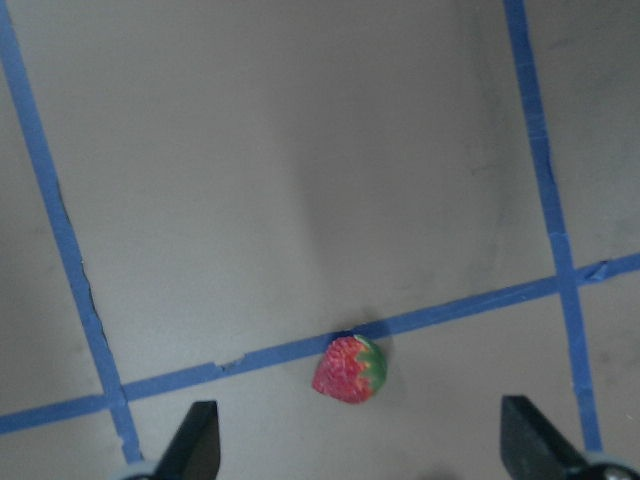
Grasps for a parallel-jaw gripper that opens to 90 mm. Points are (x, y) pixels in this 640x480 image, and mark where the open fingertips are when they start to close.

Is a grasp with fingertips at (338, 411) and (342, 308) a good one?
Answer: Yes

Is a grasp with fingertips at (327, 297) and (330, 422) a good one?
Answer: Yes

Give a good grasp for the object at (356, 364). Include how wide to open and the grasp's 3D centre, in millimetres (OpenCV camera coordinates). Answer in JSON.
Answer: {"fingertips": [[289, 376], [401, 345]], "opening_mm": 59, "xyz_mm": [12, 61, 238]}

